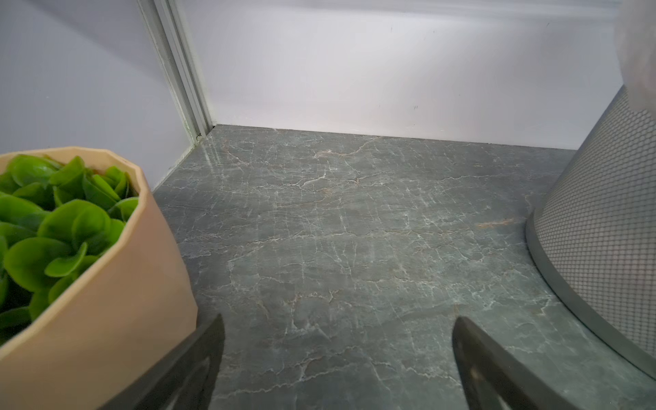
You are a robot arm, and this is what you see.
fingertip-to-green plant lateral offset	11.7 cm left
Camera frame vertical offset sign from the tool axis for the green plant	up
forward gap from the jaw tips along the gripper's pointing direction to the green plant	3.1 cm
